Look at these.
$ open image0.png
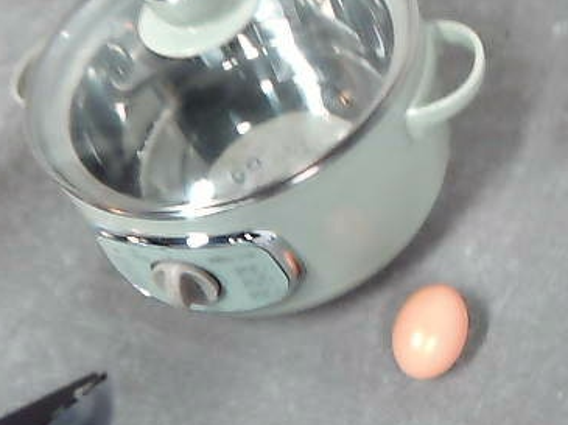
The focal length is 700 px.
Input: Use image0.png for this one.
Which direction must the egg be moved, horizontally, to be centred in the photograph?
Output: left
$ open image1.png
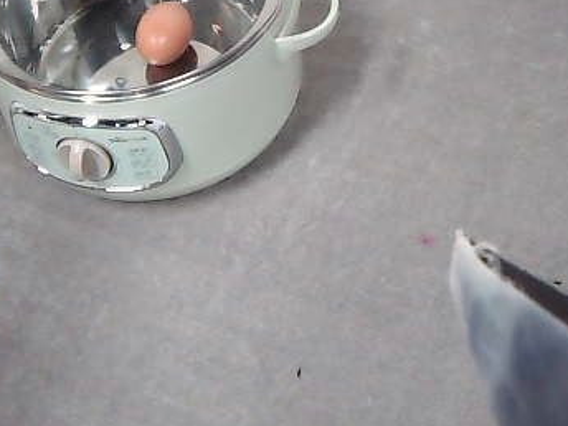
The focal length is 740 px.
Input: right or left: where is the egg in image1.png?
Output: left
